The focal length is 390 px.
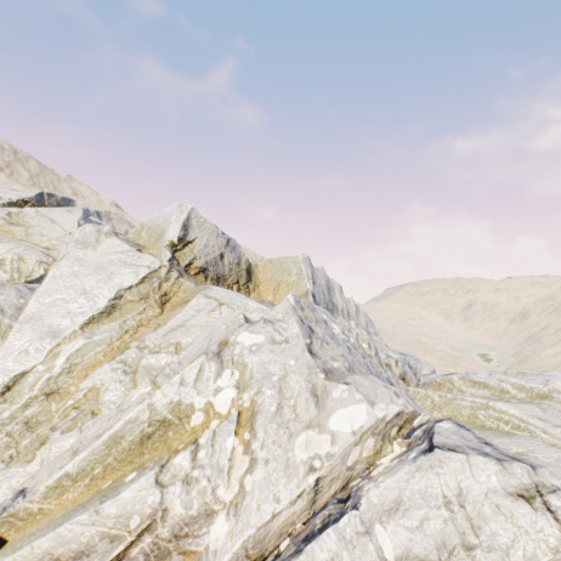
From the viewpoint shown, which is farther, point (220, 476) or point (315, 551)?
point (220, 476)

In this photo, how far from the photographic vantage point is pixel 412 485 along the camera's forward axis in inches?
226

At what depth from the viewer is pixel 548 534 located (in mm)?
4795

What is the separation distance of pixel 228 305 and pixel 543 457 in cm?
1066

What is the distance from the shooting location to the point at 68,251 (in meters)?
17.3

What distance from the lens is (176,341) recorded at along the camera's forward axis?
1379 centimetres

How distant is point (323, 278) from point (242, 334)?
12856 mm

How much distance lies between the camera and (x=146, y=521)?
661 centimetres

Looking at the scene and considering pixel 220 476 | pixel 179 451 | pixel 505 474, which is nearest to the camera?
pixel 505 474

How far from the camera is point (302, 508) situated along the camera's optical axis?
6.43 metres

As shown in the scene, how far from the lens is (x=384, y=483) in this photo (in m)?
5.85

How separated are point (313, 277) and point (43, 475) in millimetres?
14002

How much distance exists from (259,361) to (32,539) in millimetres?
5065

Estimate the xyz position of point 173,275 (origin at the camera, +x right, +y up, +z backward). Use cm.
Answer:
(-440, 17, -1640)

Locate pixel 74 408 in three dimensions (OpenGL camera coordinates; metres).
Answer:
(-6.39, -4.04, -12.40)

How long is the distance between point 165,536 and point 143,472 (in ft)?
3.69

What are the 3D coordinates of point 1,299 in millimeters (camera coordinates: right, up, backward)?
(-11172, -815, -16332)

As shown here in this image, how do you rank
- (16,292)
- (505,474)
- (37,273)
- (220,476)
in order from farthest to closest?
(37,273) > (16,292) > (220,476) > (505,474)

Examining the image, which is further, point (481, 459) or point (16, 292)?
point (16, 292)

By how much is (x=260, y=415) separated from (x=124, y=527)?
288cm

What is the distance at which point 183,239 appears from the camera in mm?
17615

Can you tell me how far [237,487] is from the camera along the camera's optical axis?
660 cm

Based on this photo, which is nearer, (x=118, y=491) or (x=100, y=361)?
(x=118, y=491)
